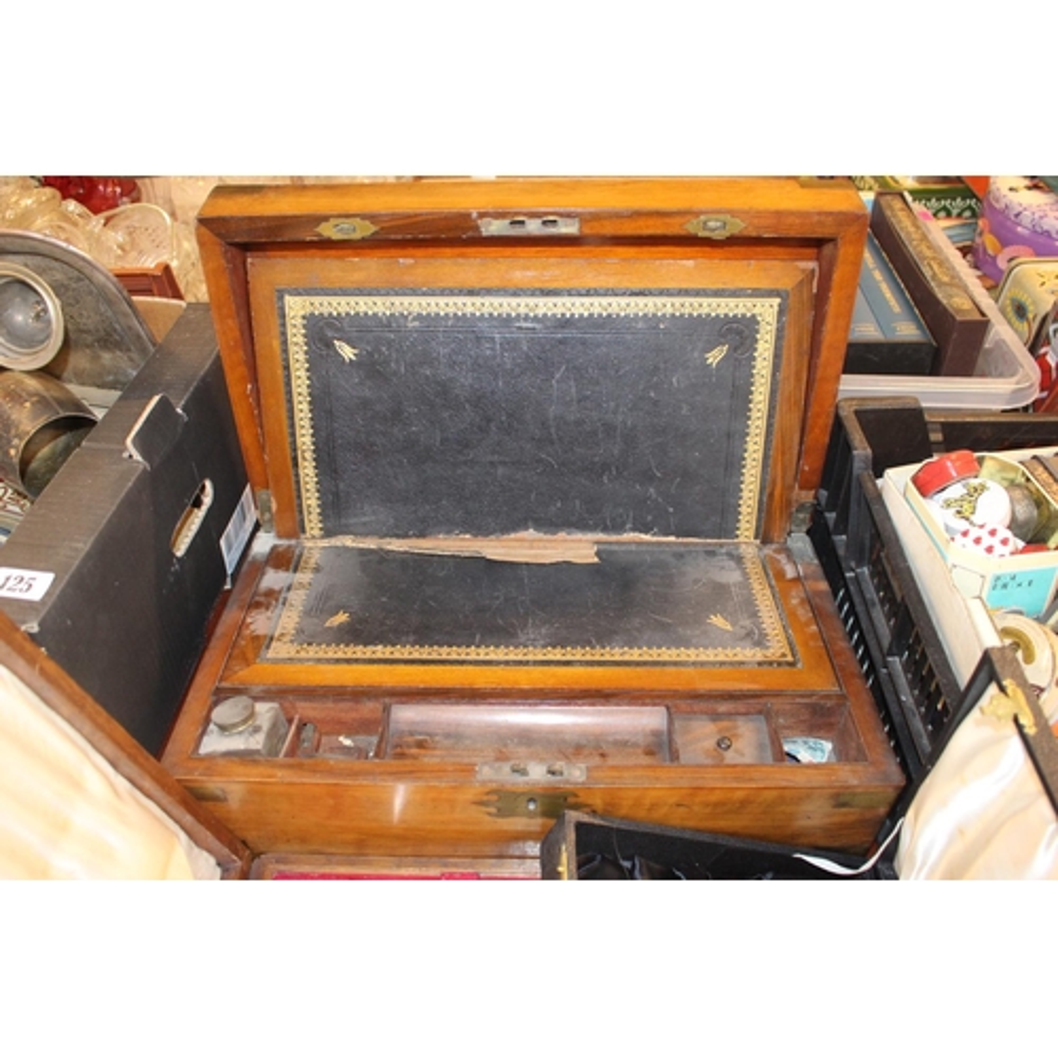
distance camera to the small glass bottle seen at x=244, y=728 (cm): 81
the plastic container seen at x=993, y=365 depth value (cm): 102
distance from camera to the walnut veneer box seen at x=532, y=511 (cm): 91
